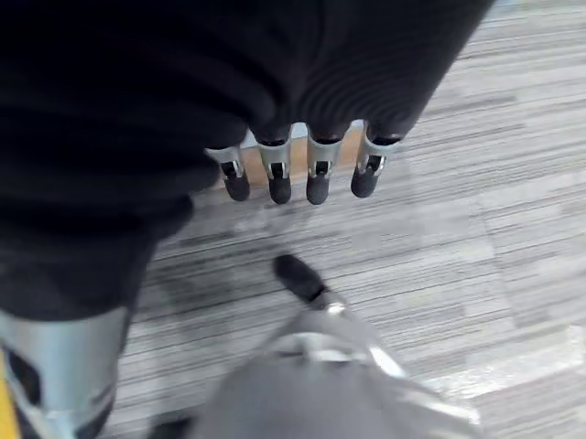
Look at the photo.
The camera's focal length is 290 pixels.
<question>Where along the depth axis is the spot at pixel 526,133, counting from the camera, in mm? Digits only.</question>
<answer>603</answer>
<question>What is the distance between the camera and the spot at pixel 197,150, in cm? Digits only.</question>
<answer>6.8</answer>
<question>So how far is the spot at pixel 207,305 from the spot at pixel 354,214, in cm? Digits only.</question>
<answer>37.2</answer>
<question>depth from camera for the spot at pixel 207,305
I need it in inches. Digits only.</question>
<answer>23.5</answer>
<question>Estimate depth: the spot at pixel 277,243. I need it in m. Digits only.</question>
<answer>0.608</answer>
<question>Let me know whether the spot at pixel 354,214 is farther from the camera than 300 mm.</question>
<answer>Yes</answer>
